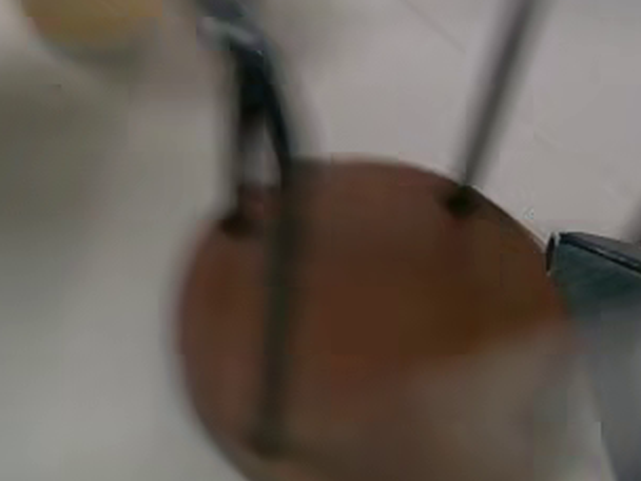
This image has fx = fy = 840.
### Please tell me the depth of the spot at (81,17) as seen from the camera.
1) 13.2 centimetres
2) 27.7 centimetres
2

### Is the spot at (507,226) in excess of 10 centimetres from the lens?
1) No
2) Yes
2

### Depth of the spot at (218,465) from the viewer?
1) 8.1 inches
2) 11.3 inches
1

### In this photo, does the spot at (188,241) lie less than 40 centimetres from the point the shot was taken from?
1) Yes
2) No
1

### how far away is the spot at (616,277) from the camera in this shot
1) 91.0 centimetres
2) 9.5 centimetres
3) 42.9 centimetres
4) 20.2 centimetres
2

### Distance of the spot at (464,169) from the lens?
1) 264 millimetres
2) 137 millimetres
1

